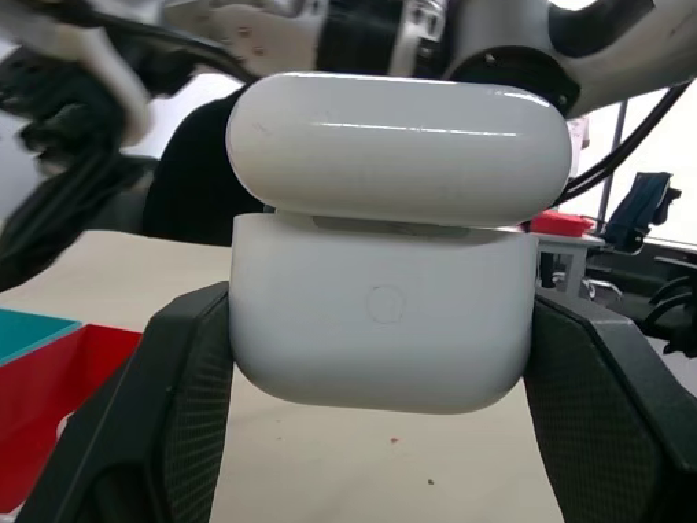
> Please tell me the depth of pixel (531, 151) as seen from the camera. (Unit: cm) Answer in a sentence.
In this image, the depth of pixel (531, 151) is roughly 7.6 centimetres.
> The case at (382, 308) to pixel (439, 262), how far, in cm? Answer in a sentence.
Measured point to point, the case at (382, 308) and pixel (439, 262) are 1.1 centimetres apart.
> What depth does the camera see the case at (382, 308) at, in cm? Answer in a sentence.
The case at (382, 308) is at a depth of 8.5 centimetres.
